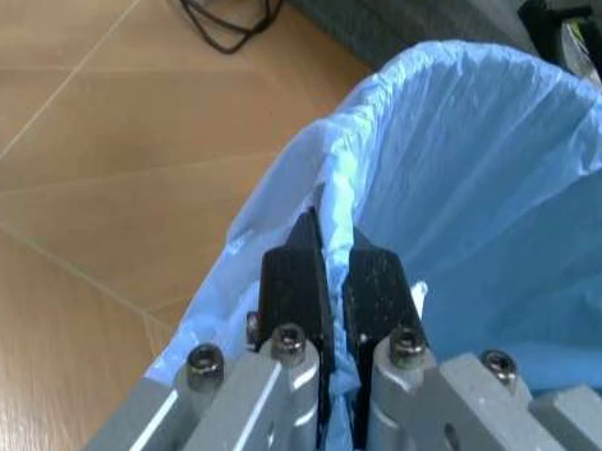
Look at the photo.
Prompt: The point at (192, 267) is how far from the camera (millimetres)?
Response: The camera is 492 mm from the point at (192, 267).

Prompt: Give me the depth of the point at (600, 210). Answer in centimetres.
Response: The point at (600, 210) sits about 21 cm away.

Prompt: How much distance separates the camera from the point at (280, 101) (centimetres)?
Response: Looks like 70 cm.

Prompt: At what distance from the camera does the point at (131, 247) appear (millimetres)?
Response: The point at (131, 247) sits about 468 mm away.

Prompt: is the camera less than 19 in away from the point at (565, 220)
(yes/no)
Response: Yes

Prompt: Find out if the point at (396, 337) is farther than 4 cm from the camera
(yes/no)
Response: Yes

